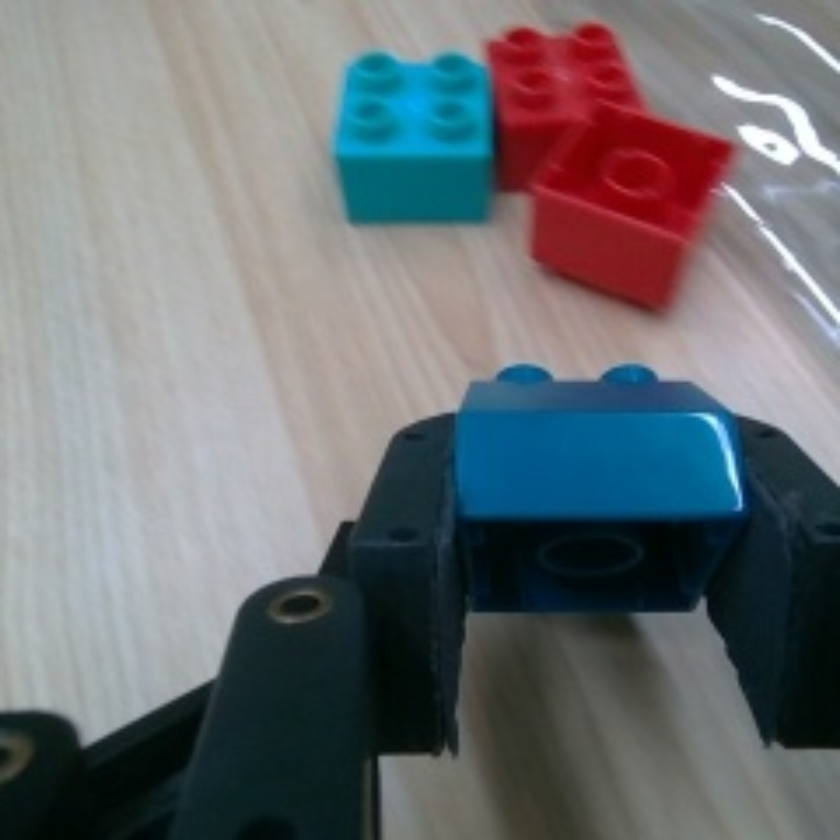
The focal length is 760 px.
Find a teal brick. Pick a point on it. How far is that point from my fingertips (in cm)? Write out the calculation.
Where the fingertips would meet: at (580, 478), depth ≈ 11.2 cm
Teal brick: at (414, 138), depth ≈ 15.4 cm
Forward = object depth − fingertip depth = 15.4 − 11.2 = 4.2 cm
Right of the fingertips ≈ -3.0 cm
Down from the fingertips ≈ -6.6 cm
Straight-line distance = √(forward² + right² + down²) = √(4.2² + (-3.0)² + (-6.6)²) = 8.4 cm
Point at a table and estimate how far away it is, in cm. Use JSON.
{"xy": [43, 351], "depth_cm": 14.7}
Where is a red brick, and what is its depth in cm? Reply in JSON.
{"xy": [631, 201], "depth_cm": 14.3}
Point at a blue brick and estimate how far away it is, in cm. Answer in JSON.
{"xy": [596, 453], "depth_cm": 8.4}
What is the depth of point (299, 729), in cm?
5.3
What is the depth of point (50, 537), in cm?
12.7
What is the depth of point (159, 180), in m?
0.173
